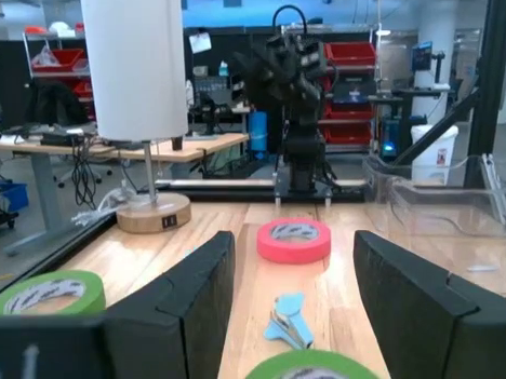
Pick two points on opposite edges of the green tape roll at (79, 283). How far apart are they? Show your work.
True size ≈ 12.2 cm
Edges: (2, 293), (102, 291)
Size in the image = √((102 − 2)² + (293 − 291)²) = 100 px
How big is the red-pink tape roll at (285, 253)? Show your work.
True size ≈ 11.0 cm
Edges: (257, 241), (330, 241)
Size in the image = 330 − 257 = 73 px
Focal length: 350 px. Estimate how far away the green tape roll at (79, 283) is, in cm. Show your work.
Distance = focal length × true size / size in the image = 350 × 12.2 / 100 = 42.7 cm
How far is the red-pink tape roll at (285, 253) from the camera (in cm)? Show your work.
Distance = focal length × true size / size in the image = 350 × 11.0 / 73 = 52.7 cm
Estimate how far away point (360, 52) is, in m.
4.280
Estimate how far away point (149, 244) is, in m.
0.585
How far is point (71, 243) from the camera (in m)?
0.564
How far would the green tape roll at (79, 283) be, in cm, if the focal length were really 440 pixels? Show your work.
Distance = focal length × true size / size in the image = 440 × 12.2 / 100 = 53.7 cm
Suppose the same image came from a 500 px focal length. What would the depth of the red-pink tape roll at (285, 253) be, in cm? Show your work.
Distance = focal length × true size / size in the image = 500 × 11.0 / 73 = 75.3 cm
